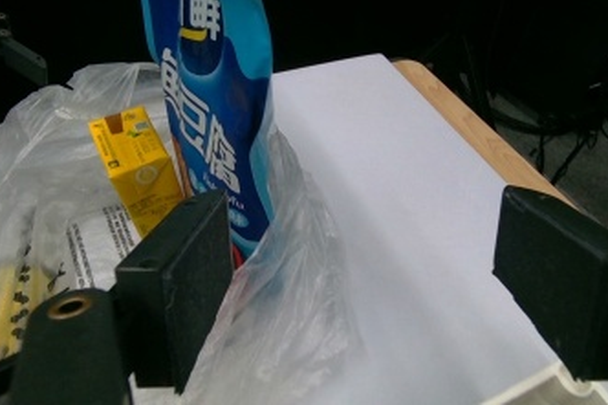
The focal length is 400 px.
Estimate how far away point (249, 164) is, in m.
0.194
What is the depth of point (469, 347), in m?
0.297
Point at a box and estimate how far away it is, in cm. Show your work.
Location: (136, 158)
Edges: (111, 182), (168, 152)
Apparent size = sqrt((168 - 111)^2 + (182 - 152)^2) = 64 px
Actual size: about 3.9 cm
Depth = focal length * actual size / apparent size = 400 * 3.9 / 64 = 24.4 cm
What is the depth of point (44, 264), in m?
0.301
